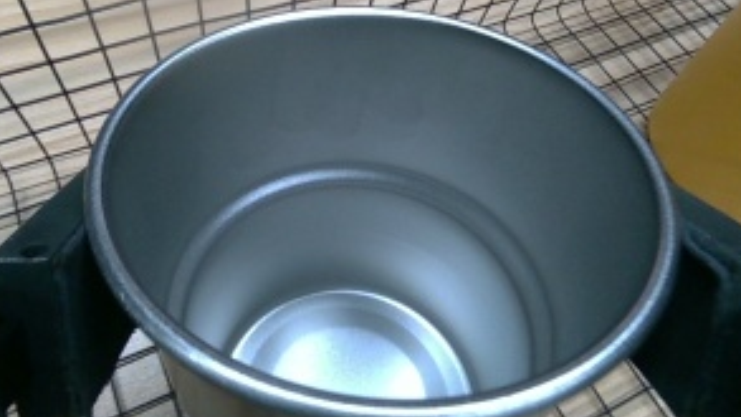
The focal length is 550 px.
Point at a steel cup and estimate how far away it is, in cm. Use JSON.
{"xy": [380, 228], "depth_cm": 12.4}
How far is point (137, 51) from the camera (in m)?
0.196
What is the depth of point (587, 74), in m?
0.207
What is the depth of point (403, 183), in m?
0.113
